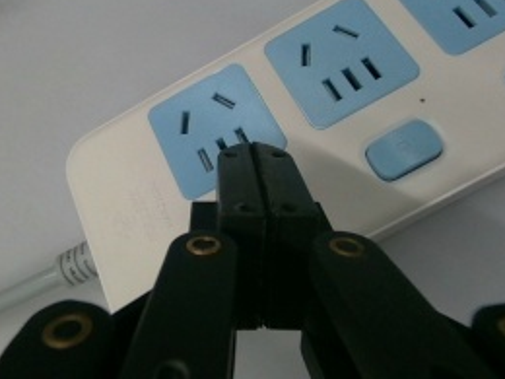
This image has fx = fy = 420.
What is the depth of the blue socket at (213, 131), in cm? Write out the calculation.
Physical span ≈ 3.4 cm
Edge pixels: (166, 159), (263, 102)
Apparent span = √((263 − 166)² + (159 − 102)²) = 113 px
Distance from the camera = focal length × physical span / apparent span = 420 × 3.4 / 113 = 12.6 cm
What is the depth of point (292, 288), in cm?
7.4
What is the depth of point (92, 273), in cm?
13.5
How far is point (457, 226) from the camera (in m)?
0.13
